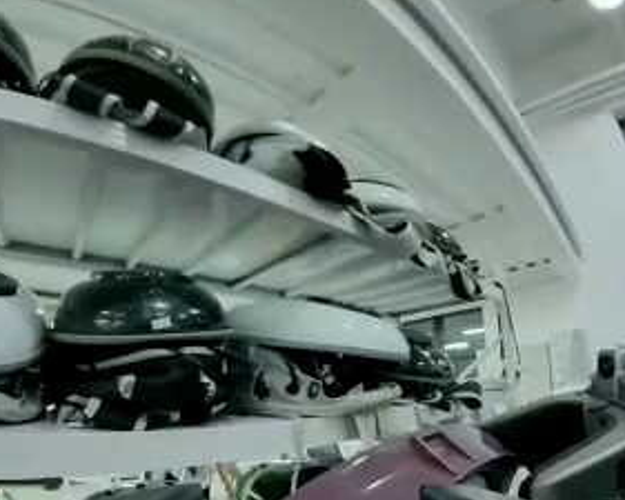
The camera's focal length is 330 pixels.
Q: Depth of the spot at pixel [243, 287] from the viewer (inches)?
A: about 45.2 inches
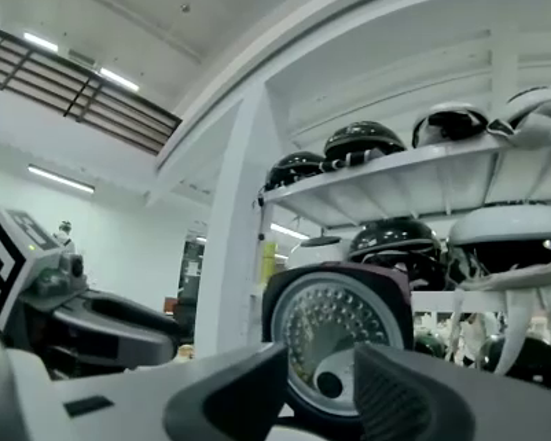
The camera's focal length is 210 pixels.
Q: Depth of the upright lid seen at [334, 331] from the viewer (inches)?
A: about 11.0 inches
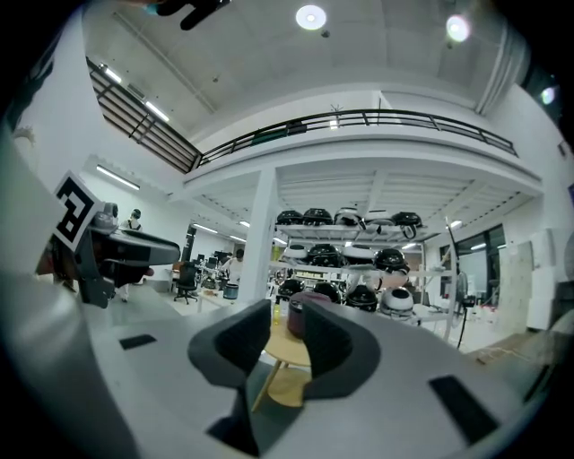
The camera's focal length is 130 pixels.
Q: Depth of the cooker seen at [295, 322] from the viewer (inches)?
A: about 25.2 inches
